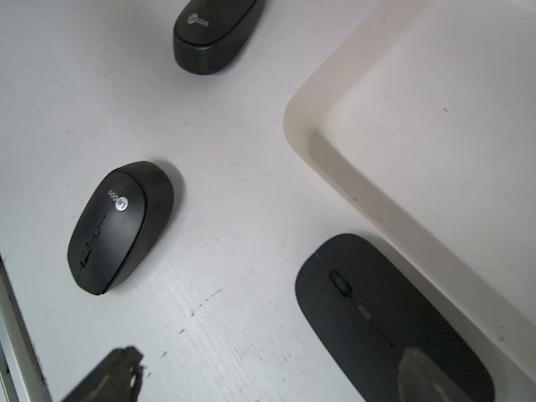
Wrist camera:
The straight-line distance between the gripper tips and the black mouse near (x=124, y=217) is 171 mm.
